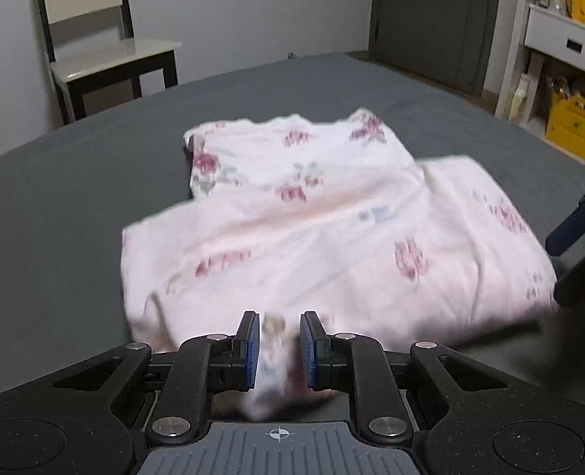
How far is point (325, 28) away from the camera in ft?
6.51

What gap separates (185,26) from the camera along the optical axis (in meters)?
1.47

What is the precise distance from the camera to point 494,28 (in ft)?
5.89

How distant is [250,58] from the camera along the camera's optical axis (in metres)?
1.78

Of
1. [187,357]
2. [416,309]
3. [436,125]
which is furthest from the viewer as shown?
[436,125]

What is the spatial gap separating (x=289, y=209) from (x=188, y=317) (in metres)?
0.10

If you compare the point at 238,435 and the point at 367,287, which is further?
the point at 367,287

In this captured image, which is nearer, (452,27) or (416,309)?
(416,309)

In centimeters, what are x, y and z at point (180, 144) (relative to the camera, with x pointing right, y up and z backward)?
(-12.3, 10.3, -39.4)

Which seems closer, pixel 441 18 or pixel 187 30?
pixel 187 30

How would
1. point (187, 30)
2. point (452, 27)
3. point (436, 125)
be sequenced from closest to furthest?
point (436, 125) < point (187, 30) < point (452, 27)

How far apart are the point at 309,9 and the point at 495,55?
119.0 cm

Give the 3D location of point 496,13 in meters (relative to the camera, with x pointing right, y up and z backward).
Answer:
(1.261, 1.347, -1.729)

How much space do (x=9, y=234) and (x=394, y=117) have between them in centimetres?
46.5

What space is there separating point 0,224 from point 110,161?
13.9 cm

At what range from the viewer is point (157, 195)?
322 mm

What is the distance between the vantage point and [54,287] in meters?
0.23

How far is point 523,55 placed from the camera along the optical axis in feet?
5.17

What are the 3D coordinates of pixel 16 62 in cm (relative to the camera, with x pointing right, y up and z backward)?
(-109.7, 70.1, -107.4)

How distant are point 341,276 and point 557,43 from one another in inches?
72.96

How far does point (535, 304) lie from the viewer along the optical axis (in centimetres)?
18.8

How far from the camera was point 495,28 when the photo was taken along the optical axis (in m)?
1.80

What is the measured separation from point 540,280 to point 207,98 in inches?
18.44
